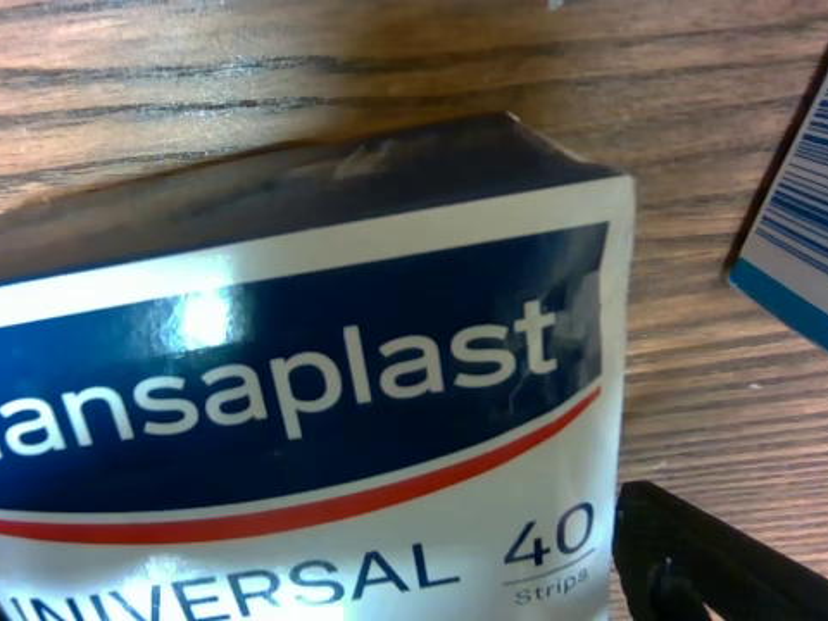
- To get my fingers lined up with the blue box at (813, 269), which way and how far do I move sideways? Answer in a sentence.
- The lateral offset of the blue box at (813, 269) from the gripper fingertips is 2.4 in right.
